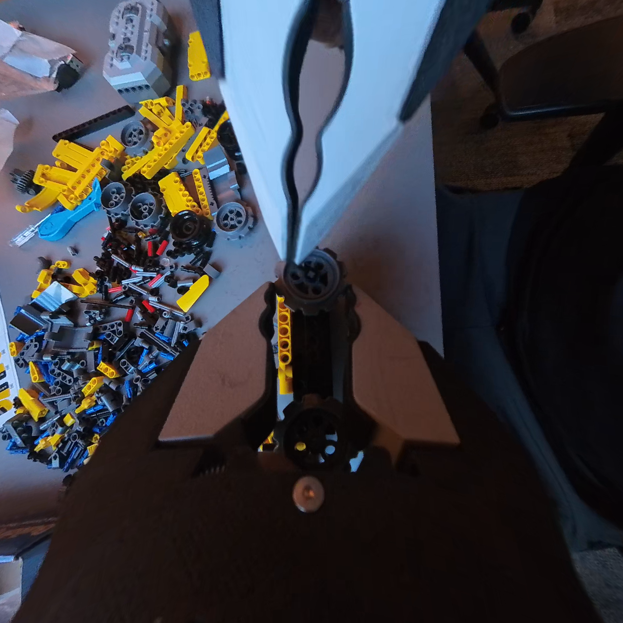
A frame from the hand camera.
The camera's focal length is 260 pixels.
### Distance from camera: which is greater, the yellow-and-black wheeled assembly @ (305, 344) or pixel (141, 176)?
pixel (141, 176)

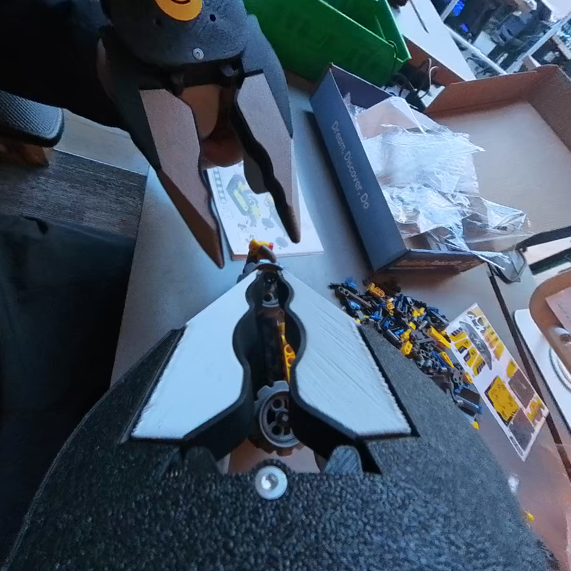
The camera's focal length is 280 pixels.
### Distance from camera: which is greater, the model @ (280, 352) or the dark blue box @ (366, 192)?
dark blue box

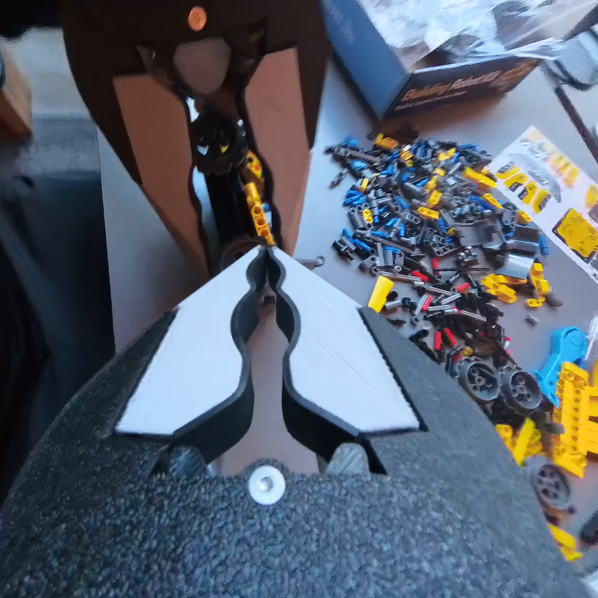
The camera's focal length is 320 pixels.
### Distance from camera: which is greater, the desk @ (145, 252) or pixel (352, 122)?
pixel (352, 122)

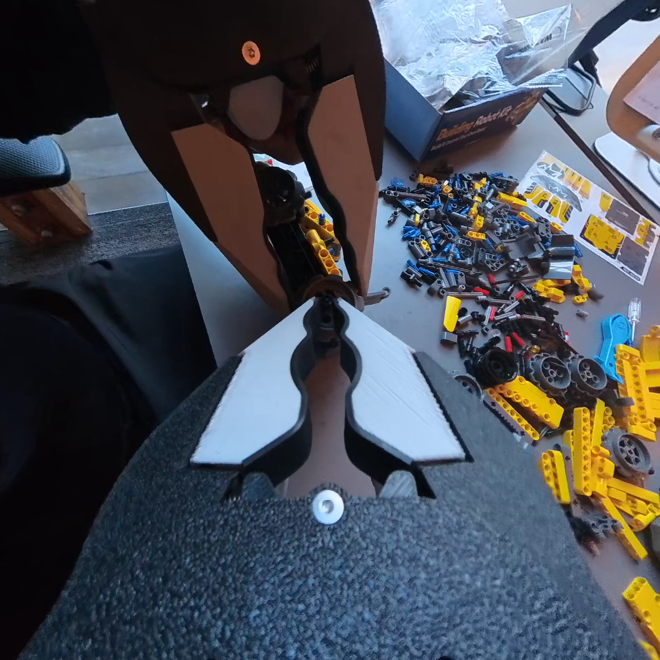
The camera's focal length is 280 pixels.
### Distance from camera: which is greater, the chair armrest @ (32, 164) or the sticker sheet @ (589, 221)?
sticker sheet

